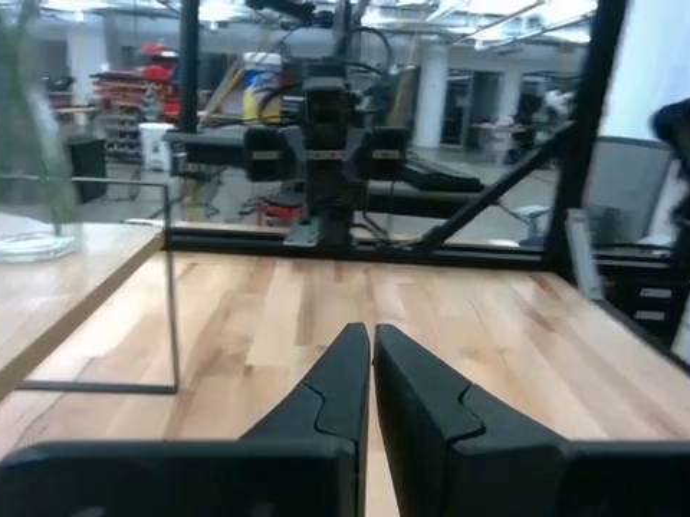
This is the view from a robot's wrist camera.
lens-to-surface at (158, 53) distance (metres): 3.47
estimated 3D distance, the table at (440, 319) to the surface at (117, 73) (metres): 3.74
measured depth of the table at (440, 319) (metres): 0.54
